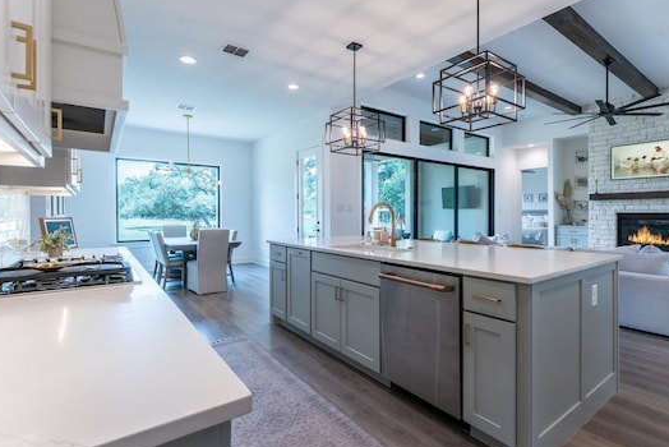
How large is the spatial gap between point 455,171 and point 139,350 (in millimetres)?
7308

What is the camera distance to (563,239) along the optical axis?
7.50m

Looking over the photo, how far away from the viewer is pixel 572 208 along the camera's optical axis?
7.74m

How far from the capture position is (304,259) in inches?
126

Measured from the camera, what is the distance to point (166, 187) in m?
7.45

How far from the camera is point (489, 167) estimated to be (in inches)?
315

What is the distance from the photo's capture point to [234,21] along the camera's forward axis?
3.16 metres

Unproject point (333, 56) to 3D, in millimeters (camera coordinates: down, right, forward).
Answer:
(-1815, 1, 3811)

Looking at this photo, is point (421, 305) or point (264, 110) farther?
point (264, 110)

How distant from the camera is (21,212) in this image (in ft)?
8.87

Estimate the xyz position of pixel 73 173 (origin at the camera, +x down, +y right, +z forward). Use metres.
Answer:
(-0.39, -2.01, 2.82)

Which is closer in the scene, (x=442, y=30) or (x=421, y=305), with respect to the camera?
(x=421, y=305)

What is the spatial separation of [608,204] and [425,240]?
5.19 metres

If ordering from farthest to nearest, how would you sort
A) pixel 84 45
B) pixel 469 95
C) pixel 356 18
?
pixel 356 18 > pixel 469 95 > pixel 84 45

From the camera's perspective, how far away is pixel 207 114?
611 centimetres

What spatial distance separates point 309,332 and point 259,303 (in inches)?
66.8

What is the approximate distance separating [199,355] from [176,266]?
16.9 ft

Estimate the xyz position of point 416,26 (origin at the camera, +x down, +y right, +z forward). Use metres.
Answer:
(-1.79, 0.75, 3.13)

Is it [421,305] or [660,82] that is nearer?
[421,305]

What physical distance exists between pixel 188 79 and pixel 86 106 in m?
3.69

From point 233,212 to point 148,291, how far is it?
6866 mm

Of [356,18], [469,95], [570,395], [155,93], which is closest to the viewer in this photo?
[570,395]

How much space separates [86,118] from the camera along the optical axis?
155cm
